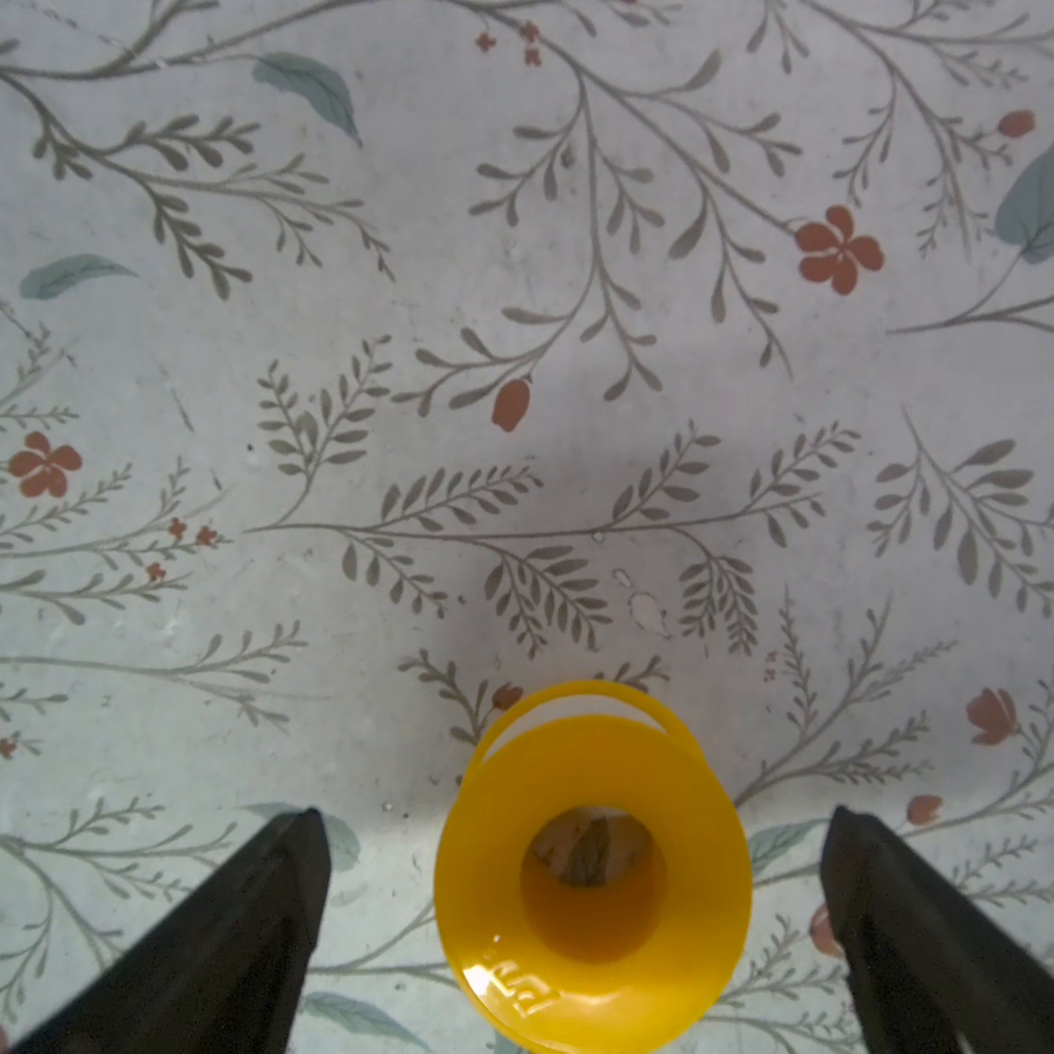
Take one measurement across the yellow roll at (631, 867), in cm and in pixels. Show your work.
Real span ~ 5.5 cm
Edge pixels: (436, 867), (750, 867)
Span in the image = 750 - 436 = 314 px
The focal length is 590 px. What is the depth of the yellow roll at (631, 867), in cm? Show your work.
Distance from the camera = focal length * real span / span in the image = 590 * 5.5 / 314 = 10.3 cm
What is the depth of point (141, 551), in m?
0.130
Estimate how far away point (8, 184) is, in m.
0.128
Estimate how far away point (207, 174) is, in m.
0.130
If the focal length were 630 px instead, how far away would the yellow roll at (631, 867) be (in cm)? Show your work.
Distance from the camera = focal length * real span / span in the image = 630 * 5.5 / 314 = 11.0 cm
